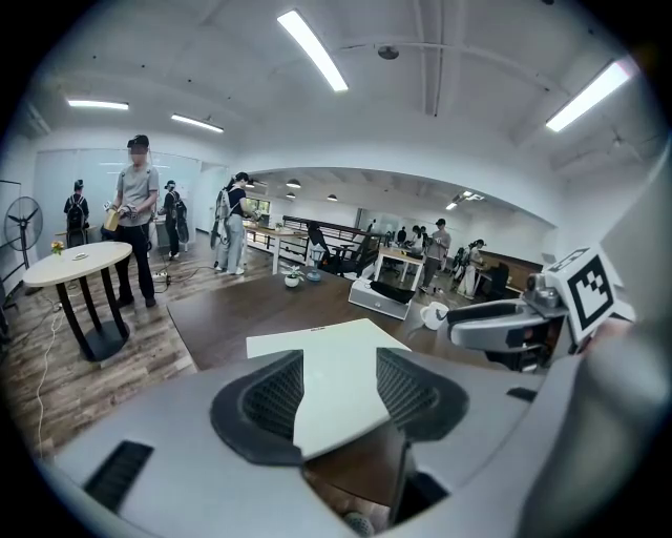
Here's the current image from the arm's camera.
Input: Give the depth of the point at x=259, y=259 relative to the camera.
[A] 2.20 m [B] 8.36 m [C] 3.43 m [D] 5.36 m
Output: [C] 3.43 m
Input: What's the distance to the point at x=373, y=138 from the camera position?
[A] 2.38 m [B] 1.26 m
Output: [A] 2.38 m
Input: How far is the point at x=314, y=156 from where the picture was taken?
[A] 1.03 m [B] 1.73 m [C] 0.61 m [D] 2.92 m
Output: [D] 2.92 m
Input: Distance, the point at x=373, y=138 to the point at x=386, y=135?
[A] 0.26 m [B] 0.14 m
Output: [A] 0.26 m
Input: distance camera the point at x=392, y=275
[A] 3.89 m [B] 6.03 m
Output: [A] 3.89 m
